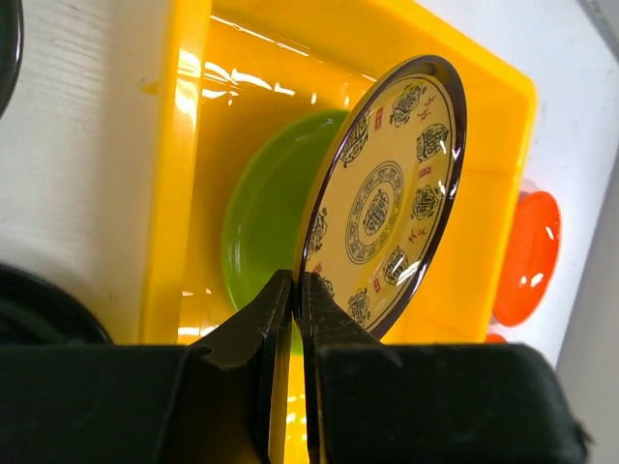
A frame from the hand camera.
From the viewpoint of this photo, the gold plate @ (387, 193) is 198 mm away.
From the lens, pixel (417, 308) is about 303 mm away.
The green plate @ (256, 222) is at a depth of 187 mm.
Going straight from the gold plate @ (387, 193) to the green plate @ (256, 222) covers 69 mm.
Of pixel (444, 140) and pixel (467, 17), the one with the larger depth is pixel (467, 17).
